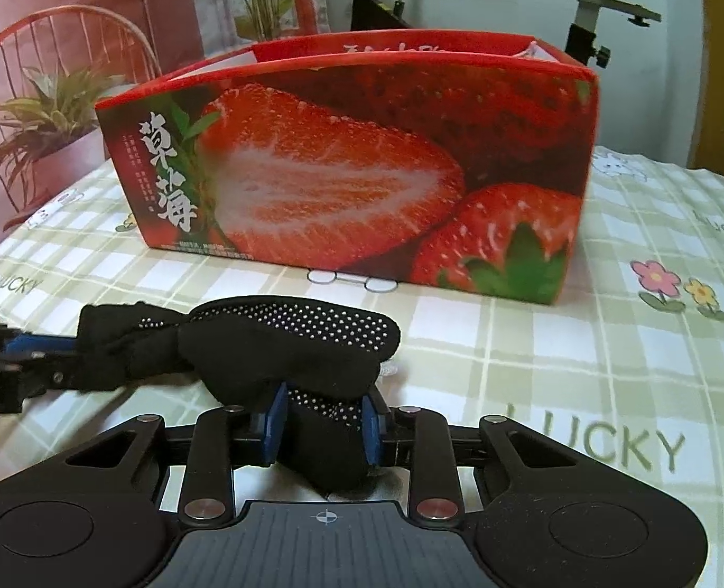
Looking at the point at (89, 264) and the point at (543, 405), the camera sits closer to the point at (543, 405).
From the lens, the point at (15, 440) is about 152 mm away.
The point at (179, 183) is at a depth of 233 mm.
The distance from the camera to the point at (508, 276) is 202 mm.
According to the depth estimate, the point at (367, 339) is 148 mm from the camera.
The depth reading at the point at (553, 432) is 147 mm.
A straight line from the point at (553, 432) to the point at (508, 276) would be 87 mm long.
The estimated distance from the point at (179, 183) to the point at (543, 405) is 247 mm.
